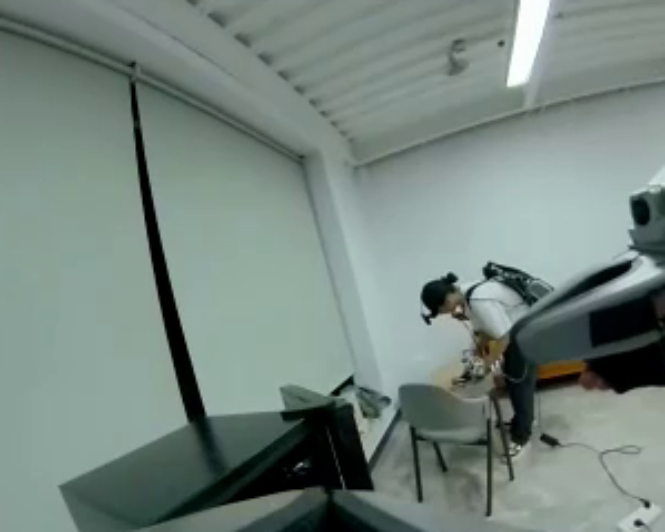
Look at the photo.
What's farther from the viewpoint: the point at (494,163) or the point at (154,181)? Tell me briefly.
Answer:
The point at (494,163), I'd say.
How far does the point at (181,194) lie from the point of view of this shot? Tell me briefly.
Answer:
About 1.59m.
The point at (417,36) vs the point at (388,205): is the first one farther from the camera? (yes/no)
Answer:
no
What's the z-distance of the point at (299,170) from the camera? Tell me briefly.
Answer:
3.00m from the camera.
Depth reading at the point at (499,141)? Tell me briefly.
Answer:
The depth is 3.28m.
